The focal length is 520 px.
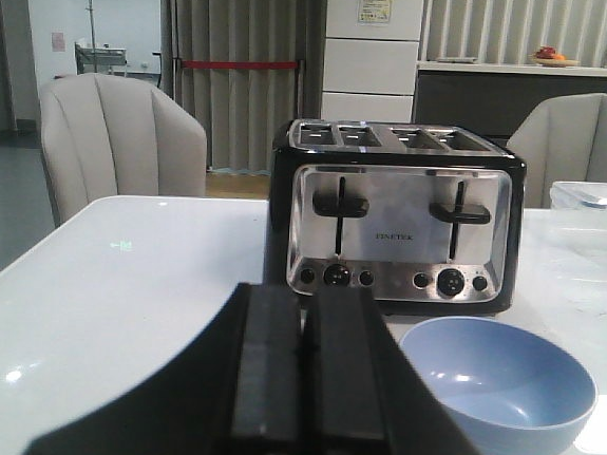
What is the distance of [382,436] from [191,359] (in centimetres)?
3.4

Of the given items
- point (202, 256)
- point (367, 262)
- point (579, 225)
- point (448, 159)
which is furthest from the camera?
point (579, 225)

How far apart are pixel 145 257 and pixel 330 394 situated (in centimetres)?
63.3

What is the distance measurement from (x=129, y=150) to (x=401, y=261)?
49.55 inches

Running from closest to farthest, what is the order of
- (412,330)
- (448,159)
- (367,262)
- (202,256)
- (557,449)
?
(557,449) → (412,330) → (448,159) → (367,262) → (202,256)

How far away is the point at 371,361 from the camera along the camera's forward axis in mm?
89

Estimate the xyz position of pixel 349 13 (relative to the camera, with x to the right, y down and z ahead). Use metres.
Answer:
(0.295, -1.360, 3.244)

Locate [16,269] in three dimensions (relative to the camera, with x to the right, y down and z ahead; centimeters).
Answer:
(-34.0, 5.0, 62.3)

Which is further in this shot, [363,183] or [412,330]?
[363,183]

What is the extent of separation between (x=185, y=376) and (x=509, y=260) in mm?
496

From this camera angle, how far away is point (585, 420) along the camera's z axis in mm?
328

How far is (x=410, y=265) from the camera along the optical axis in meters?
0.528

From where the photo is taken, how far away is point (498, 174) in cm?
49.5

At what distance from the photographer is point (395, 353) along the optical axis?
0.092 meters

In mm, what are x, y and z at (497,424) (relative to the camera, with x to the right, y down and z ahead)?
(117, 118, 318)

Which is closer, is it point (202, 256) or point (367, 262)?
point (367, 262)

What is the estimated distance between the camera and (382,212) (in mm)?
511

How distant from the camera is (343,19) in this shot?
3.261 meters

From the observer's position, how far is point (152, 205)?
0.884m

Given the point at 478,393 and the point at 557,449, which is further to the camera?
the point at 478,393

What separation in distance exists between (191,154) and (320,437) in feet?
5.283

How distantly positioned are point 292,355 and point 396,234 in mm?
437

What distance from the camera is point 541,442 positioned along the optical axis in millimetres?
323
